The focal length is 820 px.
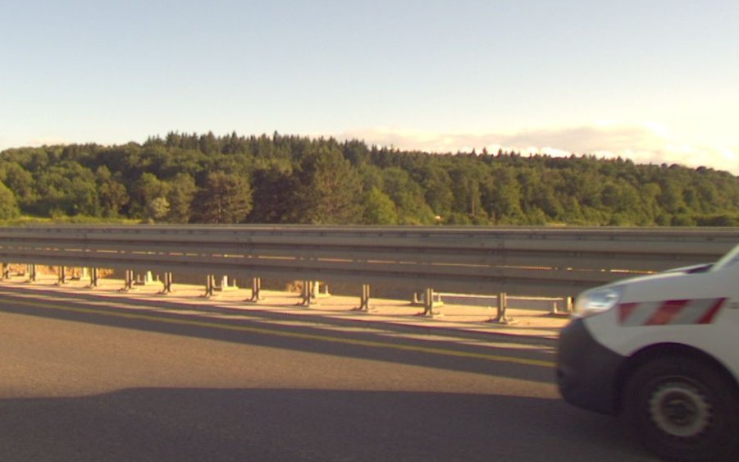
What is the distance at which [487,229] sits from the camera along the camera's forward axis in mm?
11502

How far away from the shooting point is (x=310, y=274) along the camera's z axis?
1167 cm

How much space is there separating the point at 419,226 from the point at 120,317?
4.48 metres

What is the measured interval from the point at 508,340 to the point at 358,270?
248 cm

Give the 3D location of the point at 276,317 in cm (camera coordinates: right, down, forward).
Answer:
(-127, 115, 1127)

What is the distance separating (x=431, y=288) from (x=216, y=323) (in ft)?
9.34

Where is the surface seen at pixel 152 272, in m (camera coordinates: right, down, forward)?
(-3.60, 0.67, 13.35)

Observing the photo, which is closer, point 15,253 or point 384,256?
point 384,256

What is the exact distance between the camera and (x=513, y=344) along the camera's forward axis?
946cm

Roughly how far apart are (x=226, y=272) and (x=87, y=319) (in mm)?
2307

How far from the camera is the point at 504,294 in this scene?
10.1 meters

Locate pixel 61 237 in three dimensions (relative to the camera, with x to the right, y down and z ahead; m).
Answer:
(-5.75, 0.14, 14.78)

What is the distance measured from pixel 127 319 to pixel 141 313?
3.03 feet

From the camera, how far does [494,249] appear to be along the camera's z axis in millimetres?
10172

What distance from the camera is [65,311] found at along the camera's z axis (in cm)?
1208

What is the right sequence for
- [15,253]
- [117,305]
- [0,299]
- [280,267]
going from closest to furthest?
[280,267] → [117,305] → [0,299] → [15,253]

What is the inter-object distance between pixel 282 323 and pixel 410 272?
1.81m

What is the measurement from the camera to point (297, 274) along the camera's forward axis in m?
11.8

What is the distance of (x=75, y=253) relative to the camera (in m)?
14.6

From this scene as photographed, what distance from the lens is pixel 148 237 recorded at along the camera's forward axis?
43.9 ft

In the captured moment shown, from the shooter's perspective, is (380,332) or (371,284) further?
(371,284)

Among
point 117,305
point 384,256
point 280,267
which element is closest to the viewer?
point 384,256

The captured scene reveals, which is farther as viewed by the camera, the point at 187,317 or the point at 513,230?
the point at 187,317
